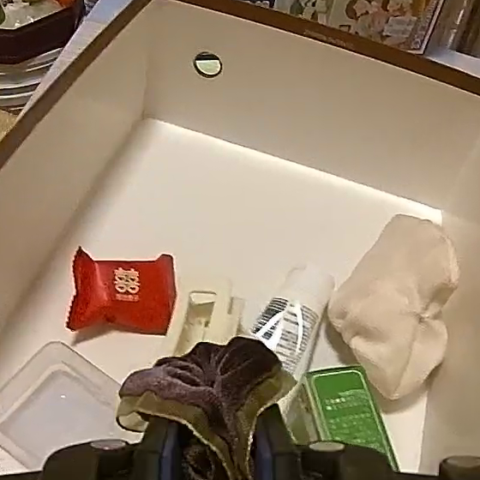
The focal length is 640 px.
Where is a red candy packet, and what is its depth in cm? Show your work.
Location: (117, 290)
Edge pixels: (74, 289), (176, 296)
Span in the image = √((176 - 74)² + (296 - 289)²) = 102 px
Physical span ≈ 5.6 cm
Depth = focal length · physical span / span in the image = 640 · 5.6 / 102 = 35.1 cm
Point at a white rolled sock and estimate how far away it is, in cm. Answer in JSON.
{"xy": [399, 302], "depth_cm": 32.9}
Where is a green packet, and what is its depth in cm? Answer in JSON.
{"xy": [347, 417], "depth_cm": 27.4}
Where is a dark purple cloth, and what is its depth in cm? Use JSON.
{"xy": [206, 394], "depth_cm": 13.7}
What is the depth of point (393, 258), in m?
0.347
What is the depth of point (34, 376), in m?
0.326
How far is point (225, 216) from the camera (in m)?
0.424
